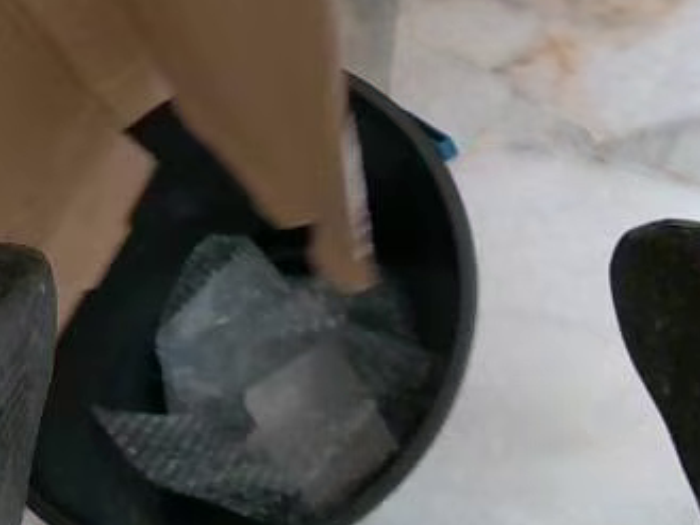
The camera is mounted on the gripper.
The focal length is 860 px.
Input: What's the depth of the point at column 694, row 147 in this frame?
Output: around 72.7 centimeters
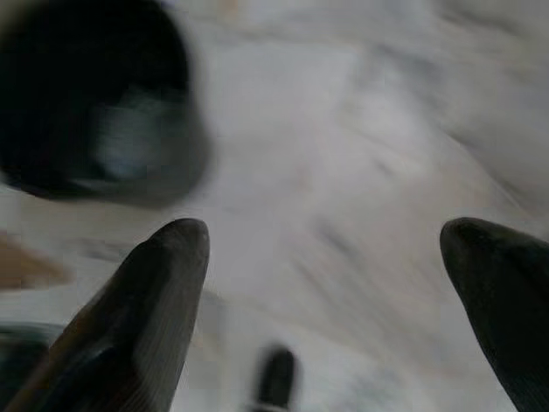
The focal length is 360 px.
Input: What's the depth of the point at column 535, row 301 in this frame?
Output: around 6.5 centimeters
